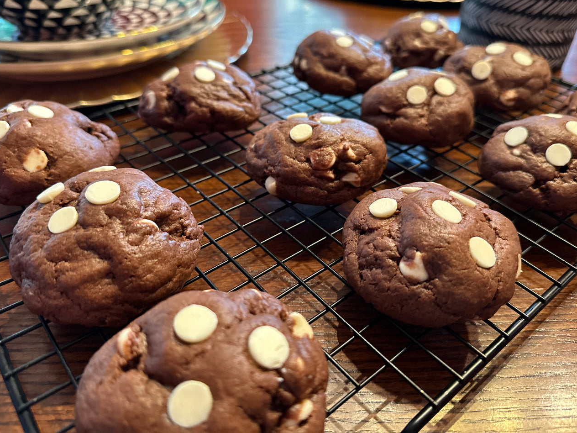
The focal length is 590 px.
Input: The chocolate cookie @ (102, 247) or the white chocolate chip @ (190, 404), farther from camera?
Output: the chocolate cookie
Input: Grasp planning: width of the chocolate cookie @ (102, 247) (centimeters)?
Output: 7.2 cm
Input: how far apart the white chocolate chip @ (190, 404) and the chocolate cookie @ (102, 247)
In centimeters, please.
Output: 6.8 cm
